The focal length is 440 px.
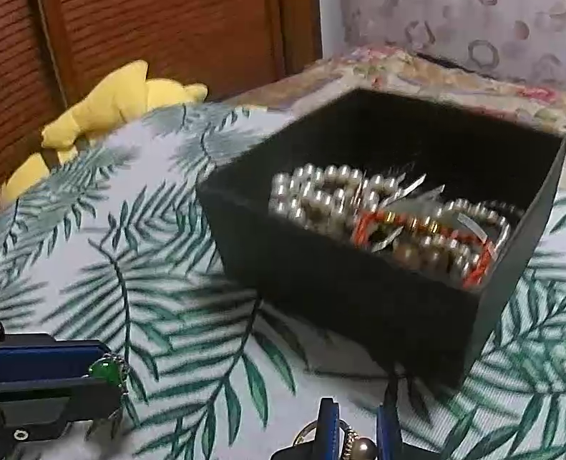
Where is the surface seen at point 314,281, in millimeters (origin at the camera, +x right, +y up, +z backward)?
(12, -20, -169)

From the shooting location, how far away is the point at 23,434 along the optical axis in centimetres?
11.4

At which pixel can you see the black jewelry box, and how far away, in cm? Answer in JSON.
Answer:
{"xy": [360, 289], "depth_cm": 15.2}

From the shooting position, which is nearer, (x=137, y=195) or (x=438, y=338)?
(x=438, y=338)

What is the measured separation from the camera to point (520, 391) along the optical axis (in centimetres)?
14.4

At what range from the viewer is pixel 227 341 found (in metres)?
0.19

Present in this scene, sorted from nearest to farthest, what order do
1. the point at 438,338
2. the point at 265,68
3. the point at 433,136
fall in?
the point at 438,338
the point at 433,136
the point at 265,68

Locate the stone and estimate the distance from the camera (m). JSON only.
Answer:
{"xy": [106, 373], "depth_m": 0.144}

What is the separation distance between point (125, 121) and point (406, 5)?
1.76 m

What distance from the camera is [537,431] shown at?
12.9 centimetres

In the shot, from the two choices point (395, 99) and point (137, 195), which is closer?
point (395, 99)

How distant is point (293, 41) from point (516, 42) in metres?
1.04

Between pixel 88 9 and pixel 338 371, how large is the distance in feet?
3.27

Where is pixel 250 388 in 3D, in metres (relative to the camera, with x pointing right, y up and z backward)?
(-0.014, -0.063, -0.170)

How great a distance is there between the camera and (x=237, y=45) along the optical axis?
1.23 metres

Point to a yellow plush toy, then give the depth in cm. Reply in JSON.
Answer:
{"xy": [110, 110], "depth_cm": 67.4}

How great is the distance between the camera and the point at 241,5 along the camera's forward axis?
1180mm

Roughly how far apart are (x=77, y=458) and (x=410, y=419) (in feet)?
0.46

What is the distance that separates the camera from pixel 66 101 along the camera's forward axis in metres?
0.89

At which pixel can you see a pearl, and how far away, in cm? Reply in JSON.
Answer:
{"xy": [360, 453], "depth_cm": 11.1}

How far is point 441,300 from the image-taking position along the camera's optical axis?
12.6 cm
